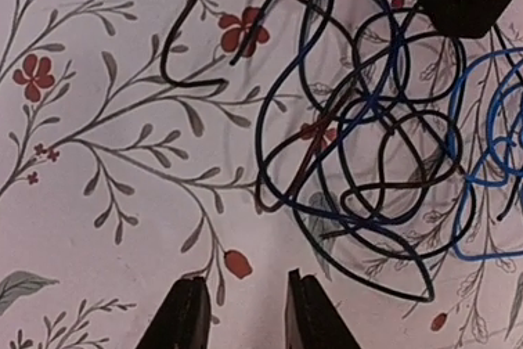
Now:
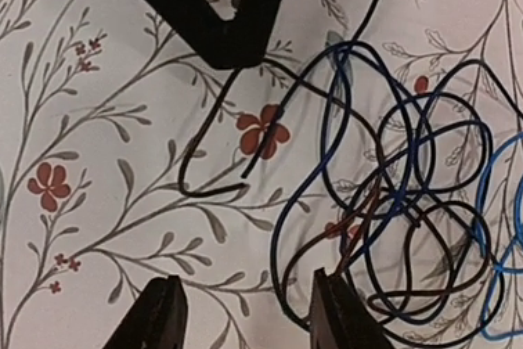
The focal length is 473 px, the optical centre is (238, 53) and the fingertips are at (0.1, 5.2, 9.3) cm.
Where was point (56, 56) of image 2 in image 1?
out of view
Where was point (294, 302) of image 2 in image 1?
[267, 198]
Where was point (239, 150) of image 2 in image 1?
[220, 48]
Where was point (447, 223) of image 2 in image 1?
[421, 135]
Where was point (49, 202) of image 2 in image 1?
[32, 93]
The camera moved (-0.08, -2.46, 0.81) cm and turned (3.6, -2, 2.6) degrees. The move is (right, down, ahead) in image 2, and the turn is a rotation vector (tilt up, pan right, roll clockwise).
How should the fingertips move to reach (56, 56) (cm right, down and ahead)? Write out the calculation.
Same point in image 1: out of view, so can't triangulate
Depth by eye ≈ 16.5 cm
Right of the camera ≈ -6.7 cm
Down from the camera ≈ 0.1 cm
Offset = (right, down, depth) − fingertips = (-6.7, 0.1, 16.5) − (0.1, 5.2, 9.3) = (-6.8, -5.1, 7.2) cm
Between the fingers? no
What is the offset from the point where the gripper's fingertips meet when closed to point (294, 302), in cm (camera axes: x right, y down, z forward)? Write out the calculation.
Same point in image 1: (267, 198)
Lens distortion: too large to triangulate
Depth by eye ≈ 14.5 cm
Right of the camera ≈ 1.9 cm
Down from the camera ≈ 8.5 cm
Offset = (right, down, depth) − fingertips = (1.9, 8.5, 14.5) − (0.1, 5.2, 9.3) = (1.8, 3.3, 5.2) cm
Between the fingers? no
